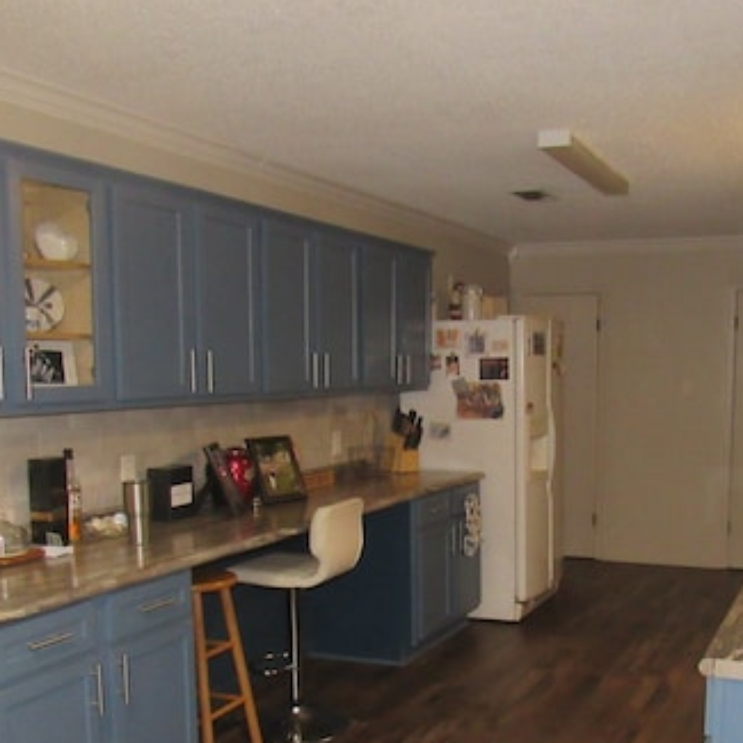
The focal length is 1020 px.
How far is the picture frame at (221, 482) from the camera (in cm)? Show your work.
Opposite edges: (205, 445), (234, 513)
Physical size: about 31.5 cm
Size in the image = sqrt((234 - 205)^2 + (513 - 445)^2) = 74 px
Depth = focal length * physical size / size in the image = 1020 * 31.5 / 74 = 434.2 cm
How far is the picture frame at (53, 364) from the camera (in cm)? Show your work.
Opposite edges: (27, 364), (77, 364)
Physical size: about 15.9 cm
Size in the image = 77 - 27 = 50 px
Depth = focal length * physical size / size in the image = 1020 * 15.9 / 50 = 324.4 cm
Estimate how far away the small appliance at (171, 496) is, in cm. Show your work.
Opposite edges: (170, 465), (170, 520)
Physical size: about 21.8 cm
Size in the image = 520 - 465 = 55 px
Depth = focal length * physical size / size in the image = 1020 * 21.8 / 55 = 404.3 cm
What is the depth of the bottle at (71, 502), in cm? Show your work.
Opposite edges: (71, 448), (75, 543)
Physical size: about 33.0 cm
Size in the image = sqrt((75 - 71)^2 + (543 - 448)^2) = 95 px
Depth = focal length * physical size / size in the image = 1020 * 33.0 / 95 = 354.3 cm
